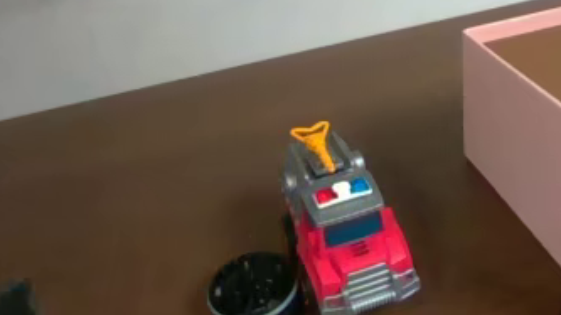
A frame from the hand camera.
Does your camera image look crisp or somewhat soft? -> Somewhat soft
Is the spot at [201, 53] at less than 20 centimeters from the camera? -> Nope.
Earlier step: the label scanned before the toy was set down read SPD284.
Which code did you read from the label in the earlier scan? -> SPD284
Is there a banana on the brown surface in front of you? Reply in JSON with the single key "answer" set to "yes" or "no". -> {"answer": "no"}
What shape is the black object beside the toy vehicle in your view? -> Round
